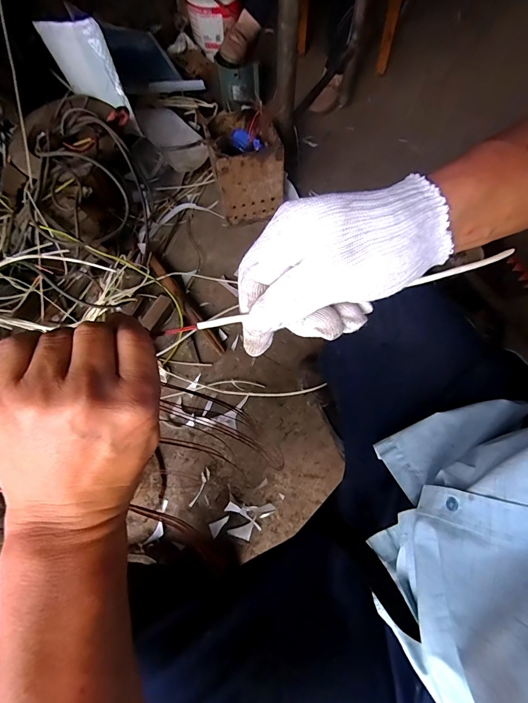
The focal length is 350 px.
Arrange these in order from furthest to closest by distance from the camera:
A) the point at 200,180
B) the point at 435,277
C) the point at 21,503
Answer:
the point at 200,180 > the point at 435,277 > the point at 21,503

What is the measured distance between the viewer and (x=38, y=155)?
0.917 m

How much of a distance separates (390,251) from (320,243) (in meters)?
0.037

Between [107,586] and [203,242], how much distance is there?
1.050 m

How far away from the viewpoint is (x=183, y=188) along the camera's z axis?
3.891ft

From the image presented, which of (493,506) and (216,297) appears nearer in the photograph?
(493,506)

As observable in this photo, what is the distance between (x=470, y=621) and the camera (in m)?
0.276

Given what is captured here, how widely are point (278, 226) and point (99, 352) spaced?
0.125m

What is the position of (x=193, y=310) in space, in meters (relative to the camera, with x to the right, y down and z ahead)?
(-0.199, -0.115, 0.989)

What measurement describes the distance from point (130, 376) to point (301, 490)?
715 mm

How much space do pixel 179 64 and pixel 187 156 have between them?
0.564 m

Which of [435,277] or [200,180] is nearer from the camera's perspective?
[435,277]

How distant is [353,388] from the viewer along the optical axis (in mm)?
512

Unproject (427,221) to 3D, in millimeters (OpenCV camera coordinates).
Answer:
(89, -71, 191)

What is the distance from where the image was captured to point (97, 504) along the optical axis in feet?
0.638

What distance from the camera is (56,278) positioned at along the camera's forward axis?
998mm

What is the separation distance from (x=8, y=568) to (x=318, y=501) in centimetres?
71.7

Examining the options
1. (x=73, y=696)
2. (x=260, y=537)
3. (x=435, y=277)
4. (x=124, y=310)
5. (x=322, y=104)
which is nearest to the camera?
(x=73, y=696)

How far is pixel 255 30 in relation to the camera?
118.1 centimetres

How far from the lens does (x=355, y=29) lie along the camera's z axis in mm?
1111

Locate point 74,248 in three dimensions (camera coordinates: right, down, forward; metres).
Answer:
(-0.506, -0.276, 0.937)

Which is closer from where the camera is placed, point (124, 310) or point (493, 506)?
point (493, 506)

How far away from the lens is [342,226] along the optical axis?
18.9 centimetres
